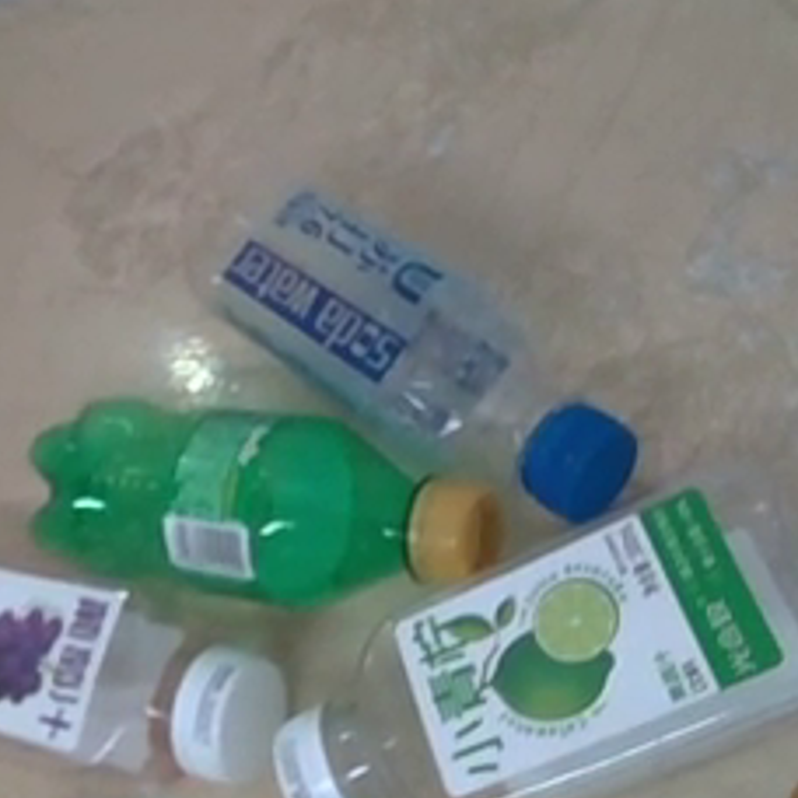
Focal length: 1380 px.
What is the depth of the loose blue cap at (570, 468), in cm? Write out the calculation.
Physical size ≈ 3.3 cm
Edges: (537, 502), (618, 420)
Size in pixels = √((618 - 537)² + (502 - 420)²) = 115 px
Distance = focal length · physical size / size in pixels = 1380 · 3.3 / 115 = 39.6 cm
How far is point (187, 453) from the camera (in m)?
0.43
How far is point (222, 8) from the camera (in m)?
0.62
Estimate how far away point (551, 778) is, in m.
0.35
